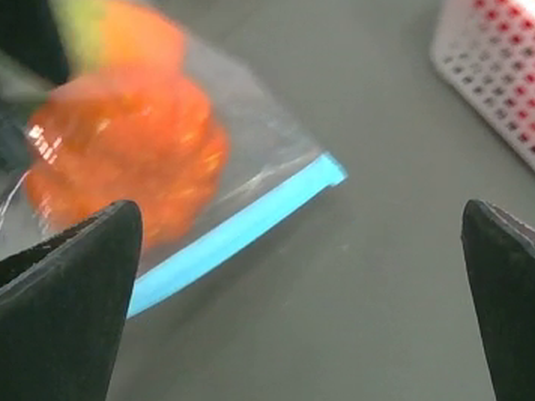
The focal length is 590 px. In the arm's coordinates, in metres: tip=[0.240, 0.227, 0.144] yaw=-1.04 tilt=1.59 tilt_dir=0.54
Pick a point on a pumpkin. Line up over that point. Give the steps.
Pumpkin: at (126, 131)
Spot straight below the gripper: (196, 379)
Gap right in the image ≈ -0.048 m
Gap up in the image ≈ 0.060 m
Image right, in the arm's axes = (cos(yaw), sin(yaw)) = (cos(-1.04), sin(-1.04)) = (0.506, -0.862)
Image up, in the arm's axes = (-sin(yaw), cos(yaw)) = (0.862, 0.506)
Move = gap right * image right + gap up * image up = -0.048 * (0.506, -0.862) + 0.060 * (0.862, 0.506) = (0.027, 0.072) m
Goal = tip + move = (0.240, 0.227) + (0.027, 0.072) = (0.267, 0.299) m
Length of the move = sqrt(0.027^2 + 0.072^2) = 0.077 m
Lined up before the move (within 0.02 m)? 0.077 >= 0.02, so no
